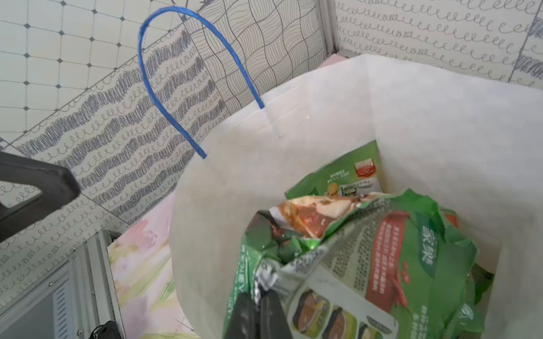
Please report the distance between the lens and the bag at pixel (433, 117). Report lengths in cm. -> The camera is 23.9 cm from the bag at pixel (433, 117).
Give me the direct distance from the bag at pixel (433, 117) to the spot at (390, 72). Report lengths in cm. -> Roughly 5.3 cm in a straight line.
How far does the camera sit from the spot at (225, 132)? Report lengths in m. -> It's roughly 0.257 m from the lens.
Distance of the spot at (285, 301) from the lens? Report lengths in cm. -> It's 9.1 cm away.
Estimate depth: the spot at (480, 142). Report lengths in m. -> It's roughly 0.227 m from the lens.
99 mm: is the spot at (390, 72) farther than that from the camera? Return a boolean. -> True
